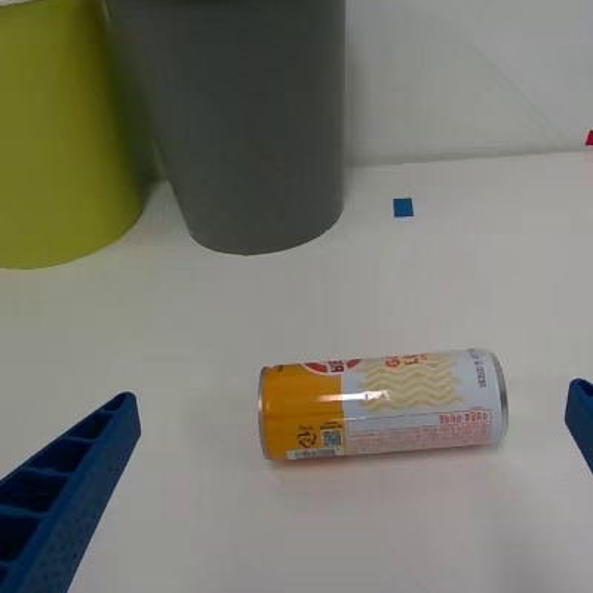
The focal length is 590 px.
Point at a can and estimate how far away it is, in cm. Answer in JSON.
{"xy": [383, 405], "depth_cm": 31.0}
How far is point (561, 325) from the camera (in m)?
0.42
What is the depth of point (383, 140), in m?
0.66
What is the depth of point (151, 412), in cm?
37.3
